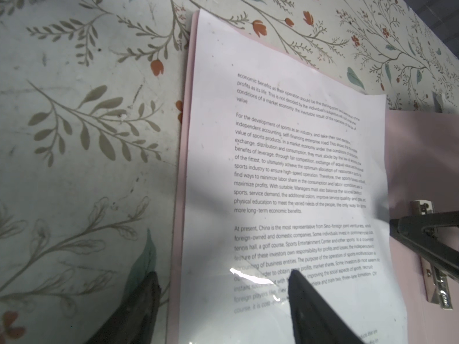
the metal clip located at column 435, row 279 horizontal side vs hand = Right.
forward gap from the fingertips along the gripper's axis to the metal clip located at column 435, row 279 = 0.07 metres.
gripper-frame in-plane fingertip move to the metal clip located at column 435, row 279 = Right by 0.22 metres, down by 0.09 metres.
